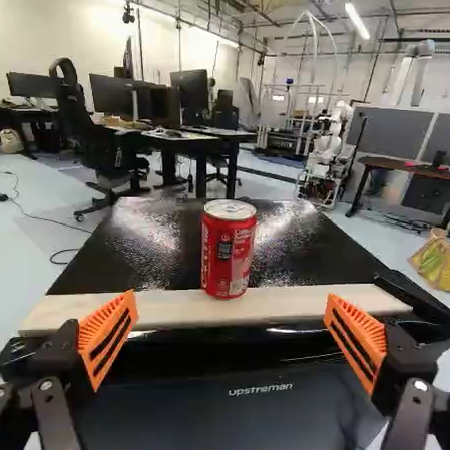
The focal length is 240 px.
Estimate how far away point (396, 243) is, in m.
2.371
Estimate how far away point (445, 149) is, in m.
2.655
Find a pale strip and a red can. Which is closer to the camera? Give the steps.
Pale strip: pixel (302, 300), depth: about 29.6 cm
Red can: pixel (230, 253), depth: about 25.1 cm
Compare the depths: 25.1 < 29.6
Closer: red can
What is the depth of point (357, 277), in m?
0.348
